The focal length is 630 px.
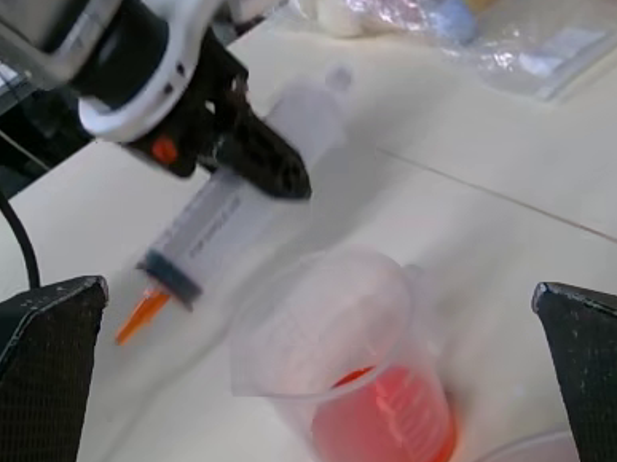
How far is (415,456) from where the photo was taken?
0.838ft

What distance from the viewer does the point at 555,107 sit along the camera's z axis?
1.422 feet

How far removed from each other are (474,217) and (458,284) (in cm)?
5.5

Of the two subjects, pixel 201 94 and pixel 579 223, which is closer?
pixel 201 94

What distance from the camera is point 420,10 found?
54.1cm

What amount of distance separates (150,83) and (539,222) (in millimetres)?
229

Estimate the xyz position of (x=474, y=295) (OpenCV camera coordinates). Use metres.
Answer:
(0.087, 0.035, 0.338)

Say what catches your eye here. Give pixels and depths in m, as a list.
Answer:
- syringe (228,212): 0.309 m

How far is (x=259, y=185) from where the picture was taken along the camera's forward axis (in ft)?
0.999

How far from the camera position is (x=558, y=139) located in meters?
0.408

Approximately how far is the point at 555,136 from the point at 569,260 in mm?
110

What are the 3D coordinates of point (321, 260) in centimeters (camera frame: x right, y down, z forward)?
(0.5, 1.3, 26.9)

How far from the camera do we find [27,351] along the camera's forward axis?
0.220 ft

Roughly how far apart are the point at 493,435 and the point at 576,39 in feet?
1.060

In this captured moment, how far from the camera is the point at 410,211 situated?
16.08 inches

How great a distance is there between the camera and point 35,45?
0.721 ft

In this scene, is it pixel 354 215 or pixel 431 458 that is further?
pixel 354 215
